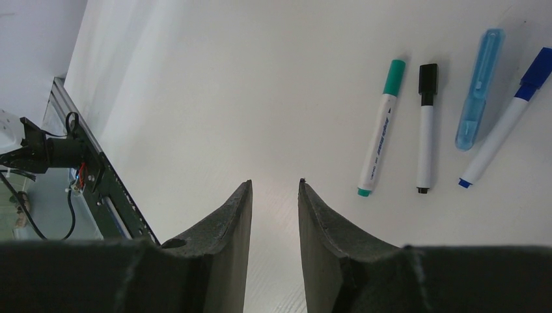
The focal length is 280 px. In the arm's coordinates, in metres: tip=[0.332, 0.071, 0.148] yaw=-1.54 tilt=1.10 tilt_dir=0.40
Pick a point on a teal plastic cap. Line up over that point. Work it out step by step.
Teal plastic cap: at (362, 192)
Going straight down, the gripper lands at: (358, 185)
Gap right in the picture ≈ 0.003 m
Gap up in the picture ≈ -0.006 m
Picture right, in the arm's axes = (cos(yaw), sin(yaw)) = (cos(-1.54), sin(-1.54)) = (0.031, -1.000)
Picture up, in the arm's axes = (-sin(yaw), cos(yaw)) = (1.000, 0.031)
Move = gap right × picture right + gap up × picture up = 0.003 × (0.031, -1.000) + (-0.006) × (1.000, 0.031) = (-0.006, -0.003) m
New position = tip + move = (0.332, 0.071) + (-0.006, -0.003) = (0.326, 0.068) m
Length of the move = √((-0.006)² + (-0.003)²) = 0.007 m
Already lined up (within 0.02 m)? 0.007 < 0.02, so yes
